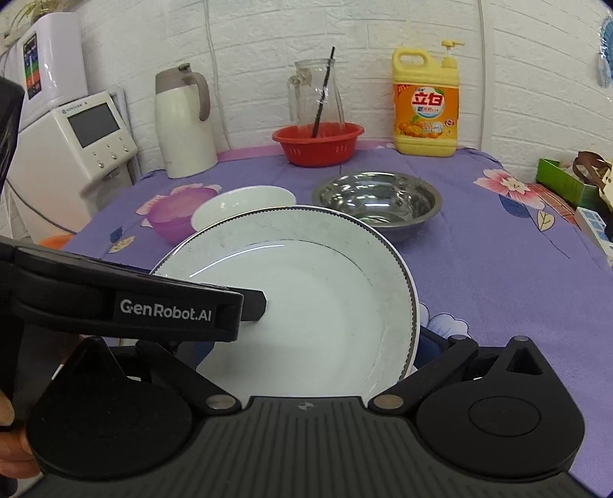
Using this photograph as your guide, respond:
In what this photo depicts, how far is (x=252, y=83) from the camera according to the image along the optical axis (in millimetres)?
590

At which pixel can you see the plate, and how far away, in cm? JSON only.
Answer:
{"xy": [313, 307], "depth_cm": 15.5}

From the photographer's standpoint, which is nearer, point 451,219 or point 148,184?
point 451,219

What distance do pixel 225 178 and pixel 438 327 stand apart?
47.1 cm

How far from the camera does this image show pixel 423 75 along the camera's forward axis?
0.456 meters

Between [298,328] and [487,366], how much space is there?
0.323 ft

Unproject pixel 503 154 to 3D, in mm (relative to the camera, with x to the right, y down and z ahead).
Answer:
(541, -261, 619)

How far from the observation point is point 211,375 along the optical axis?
0.130 m

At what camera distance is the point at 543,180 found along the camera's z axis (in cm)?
60.0

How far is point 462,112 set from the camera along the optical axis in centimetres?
57.9

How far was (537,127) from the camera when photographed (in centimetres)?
55.1

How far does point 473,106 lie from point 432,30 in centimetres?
21.6

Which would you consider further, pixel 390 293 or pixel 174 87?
pixel 174 87

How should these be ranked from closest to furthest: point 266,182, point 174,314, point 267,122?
point 174,314, point 266,182, point 267,122

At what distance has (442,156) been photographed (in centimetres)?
54.1

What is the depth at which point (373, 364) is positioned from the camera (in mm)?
120

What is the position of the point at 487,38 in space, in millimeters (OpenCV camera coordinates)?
(441, -516, 443)

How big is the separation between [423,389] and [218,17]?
2.510 feet
